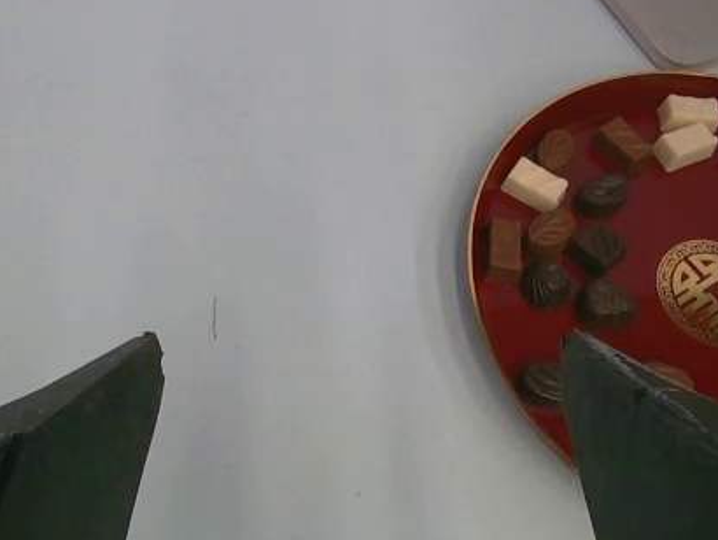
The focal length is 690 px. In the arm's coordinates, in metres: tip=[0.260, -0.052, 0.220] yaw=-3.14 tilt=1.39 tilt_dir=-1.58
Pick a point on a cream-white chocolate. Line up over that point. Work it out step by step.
Cream-white chocolate: at (685, 146)
Going straight down, the gripper lands at: (350, 519)
Error right in the picture: about 0.211 m
Error up in the picture: about 0.221 m
Picture right, in the arm's axes = (cos(yaw), sin(yaw)) = (cos(-3.14), sin(-3.14)) = (-1.000, -0.002)
Picture up, in the arm's axes = (-sin(yaw), cos(yaw)) = (0.002, -1.000)
Move = error right * picture right + error up * picture up = 0.211 * (-1.000, -0.002) + 0.221 * (0.002, -1.000) = (-0.211, -0.221) m
New position = tip + move = (0.260, -0.052) + (-0.211, -0.221) = (0.049, -0.273) m
Distance to move = sqrt((-0.211)^2 + (-0.221)^2) = 0.306 m
Lined up before the move (within 0.02 m)? 0.306 >= 0.02, so no
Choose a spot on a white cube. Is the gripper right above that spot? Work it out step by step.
White cube: at (682, 111)
Going straight down, the gripper lands at: (350, 519)
Error right in the picture: about 0.215 m
Error up in the picture: about 0.249 m
Picture right, in the arm's axes = (cos(yaw), sin(yaw)) = (cos(-3.14), sin(-3.14)) = (-1.000, -0.002)
Picture up, in the arm's axes = (-sin(yaw), cos(yaw)) = (0.002, -1.000)
Move = error right * picture right + error up * picture up = 0.215 * (-1.000, -0.002) + 0.249 * (0.002, -1.000) = (-0.215, -0.249) m
New position = tip + move = (0.260, -0.052) + (-0.215, -0.249) = (0.045, -0.301) m
Distance to move = sqrt((-0.215)^2 + (-0.249)^2) = 0.329 m
Lined up (within 0.02 m)? 0.329 >= 0.02, so no
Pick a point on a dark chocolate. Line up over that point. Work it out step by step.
Dark chocolate: at (596, 246)
Going straight down, the gripper lands at: (350, 519)
Error right in the picture: about 0.141 m
Error up in the picture: about 0.148 m
Picture right, in the arm's axes = (cos(yaw), sin(yaw)) = (cos(-3.14), sin(-3.14)) = (-1.000, -0.002)
Picture up, in the arm's axes = (-sin(yaw), cos(yaw)) = (0.002, -1.000)
Move = error right * picture right + error up * picture up = 0.141 * (-1.000, -0.002) + 0.148 * (0.002, -1.000) = (-0.141, -0.148) m
New position = tip + move = (0.260, -0.052) + (-0.141, -0.148) = (0.119, -0.200) m
Distance to move = sqrt((-0.141)^2 + (-0.148)^2) = 0.204 m
Lined up before the move (within 0.02 m)? 0.204 >= 0.02, so no
